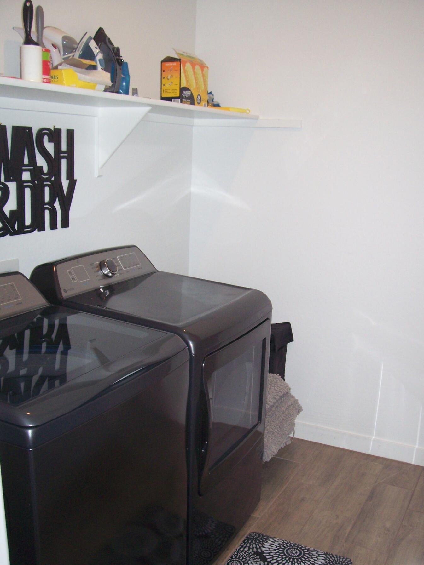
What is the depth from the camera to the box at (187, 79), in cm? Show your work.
Edges: (184, 53), (184, 103)
Actual span parallel to the image plane ≈ 20.8 cm
Span in pixels = 103 − 53 = 50 px
Focal length ≈ 620 px
Depth = focal length × actual span ÷ span in pixels = 620 × 20.8 ÷ 50 = 257.9 cm
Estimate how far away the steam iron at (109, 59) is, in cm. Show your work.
Edges: (102, 28), (116, 93)
Actual span parallel to the image plane ≈ 24.3 cm
Span in pixels = √((116 − 102)² + (93 − 28)²) = 66 px
Depth = focal length × actual span ÷ span in pixels = 620 × 24.3 ÷ 66 = 228.3 cm
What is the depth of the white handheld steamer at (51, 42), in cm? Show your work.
Edges: (13, 27), (55, 66)
Actual span parallel to the image plane ≈ 20.6 cm
Span in pixels = √((55 − 13)² + (66 − 27)²) = 57 px
Depth = focal length × actual span ÷ span in pixels = 620 × 20.6 ÷ 57 = 224.1 cm
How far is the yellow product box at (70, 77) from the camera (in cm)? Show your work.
Edges: (50, 77), (96, 84)
Actual span parallel to the image plane ≈ 14.6 cm
Span in pixels = √((96 − 50)² + (84 − 77)²) = 47 px
Depth = focal length × actual span ÷ span in pixels = 620 × 14.6 ÷ 47 = 192.6 cm
